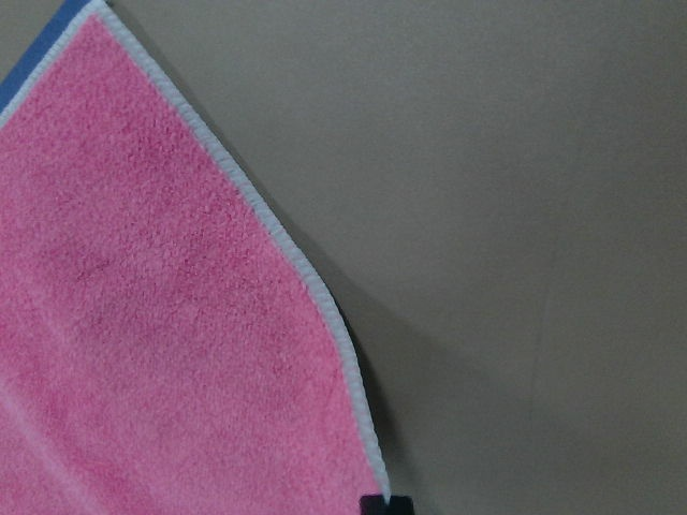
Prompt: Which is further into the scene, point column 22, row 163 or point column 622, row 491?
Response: Point column 22, row 163.

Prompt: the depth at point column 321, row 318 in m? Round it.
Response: 0.19 m.

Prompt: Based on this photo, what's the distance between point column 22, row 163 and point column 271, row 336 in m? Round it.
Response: 0.15 m.

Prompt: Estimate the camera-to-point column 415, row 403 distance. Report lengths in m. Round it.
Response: 0.19 m.

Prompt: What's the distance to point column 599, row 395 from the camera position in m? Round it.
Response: 0.17 m.

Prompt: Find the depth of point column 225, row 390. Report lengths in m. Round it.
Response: 0.20 m.

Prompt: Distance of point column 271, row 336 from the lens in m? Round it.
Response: 0.19 m.

